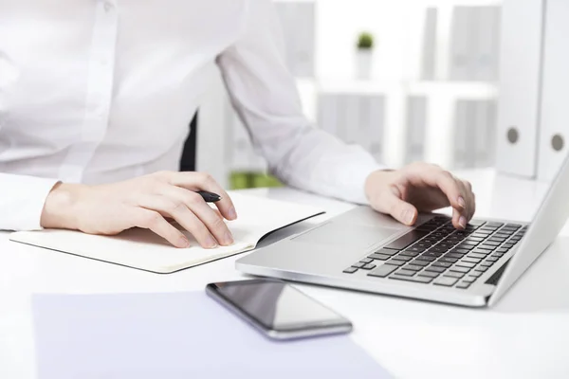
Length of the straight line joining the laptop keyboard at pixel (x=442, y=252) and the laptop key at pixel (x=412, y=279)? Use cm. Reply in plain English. 9.6 cm
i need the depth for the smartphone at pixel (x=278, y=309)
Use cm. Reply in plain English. I'd say 82.6 cm.
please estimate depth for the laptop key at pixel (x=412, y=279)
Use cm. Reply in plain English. 90.1 cm.
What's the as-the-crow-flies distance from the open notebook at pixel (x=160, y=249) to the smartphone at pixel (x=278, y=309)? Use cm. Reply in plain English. Estimated: 22.2 cm.
